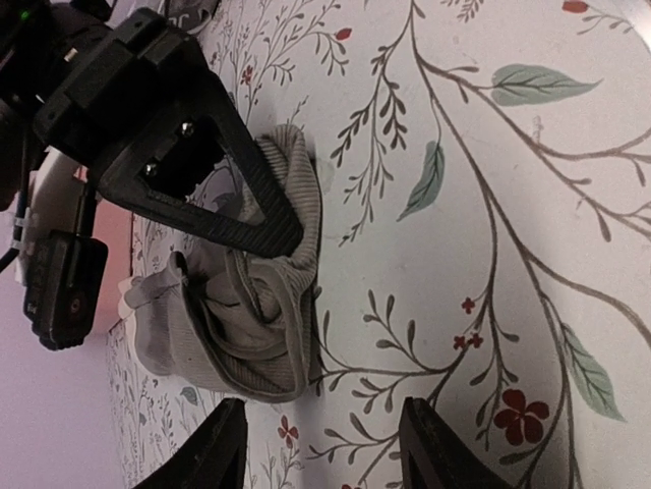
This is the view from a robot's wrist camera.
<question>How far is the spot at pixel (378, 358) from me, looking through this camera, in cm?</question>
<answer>11.2 cm</answer>
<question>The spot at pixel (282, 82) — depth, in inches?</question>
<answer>7.0 in</answer>
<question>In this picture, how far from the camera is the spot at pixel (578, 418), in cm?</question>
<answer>6.3 cm</answer>
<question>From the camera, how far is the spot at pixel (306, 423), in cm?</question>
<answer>13.3 cm</answer>
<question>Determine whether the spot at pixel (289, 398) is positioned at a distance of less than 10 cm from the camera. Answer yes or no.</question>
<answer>no</answer>
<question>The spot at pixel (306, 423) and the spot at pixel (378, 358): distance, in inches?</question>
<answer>2.0 in</answer>
